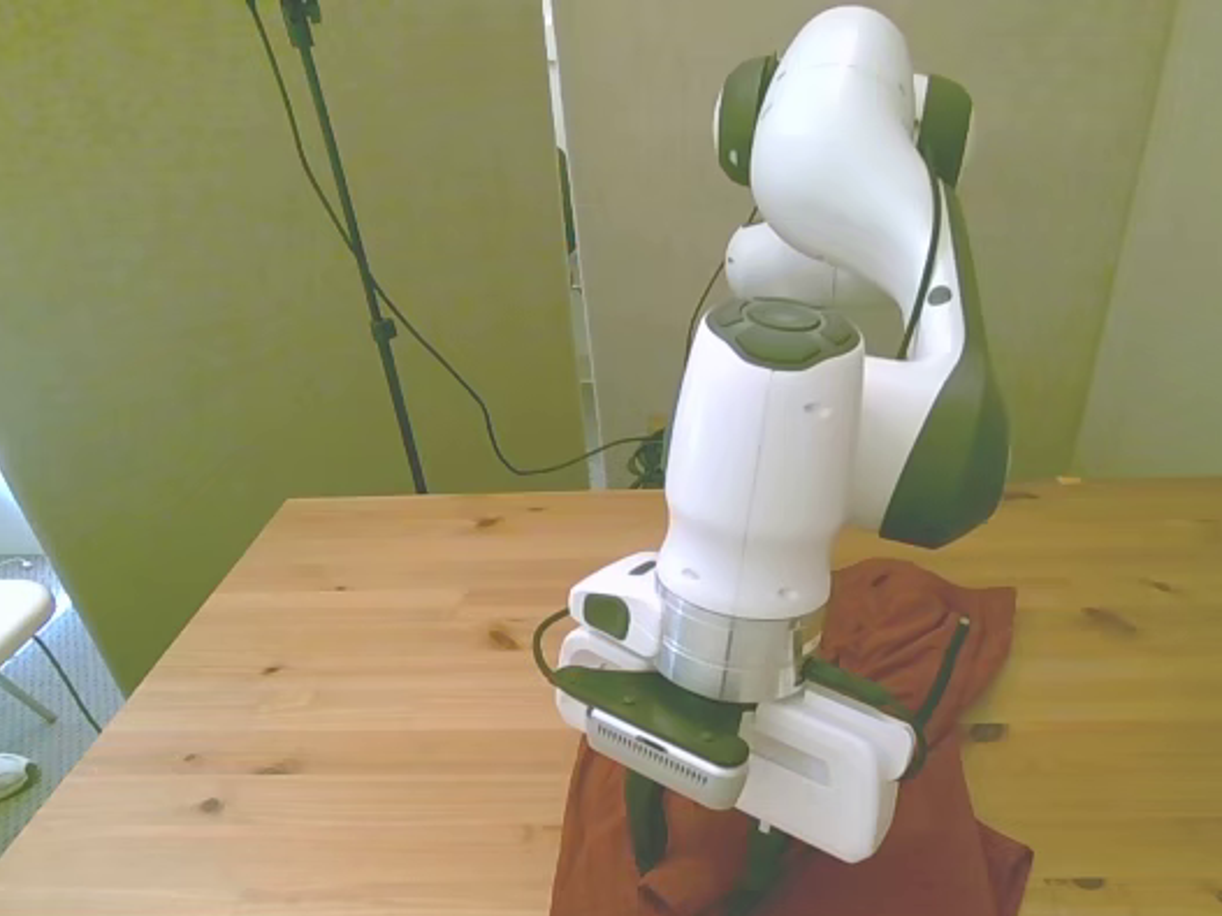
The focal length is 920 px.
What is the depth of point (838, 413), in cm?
39.1
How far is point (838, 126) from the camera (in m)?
0.573
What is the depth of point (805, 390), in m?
0.382
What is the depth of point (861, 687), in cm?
43.8
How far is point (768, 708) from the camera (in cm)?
45.4
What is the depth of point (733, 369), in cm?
38.6
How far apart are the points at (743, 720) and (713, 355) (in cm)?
18.6
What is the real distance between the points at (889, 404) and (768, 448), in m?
0.110
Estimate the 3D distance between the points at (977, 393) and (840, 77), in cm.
25.8
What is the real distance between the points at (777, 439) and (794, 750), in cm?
16.2
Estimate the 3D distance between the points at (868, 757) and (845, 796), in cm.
2.7
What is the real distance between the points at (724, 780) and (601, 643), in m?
0.097
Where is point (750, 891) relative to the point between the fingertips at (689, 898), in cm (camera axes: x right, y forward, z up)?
3.3, -4.5, 2.0
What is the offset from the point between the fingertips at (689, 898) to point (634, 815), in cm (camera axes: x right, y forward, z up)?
-3.3, -1.2, 5.4
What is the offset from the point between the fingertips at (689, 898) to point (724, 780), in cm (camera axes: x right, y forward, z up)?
1.8, -6.8, 8.8
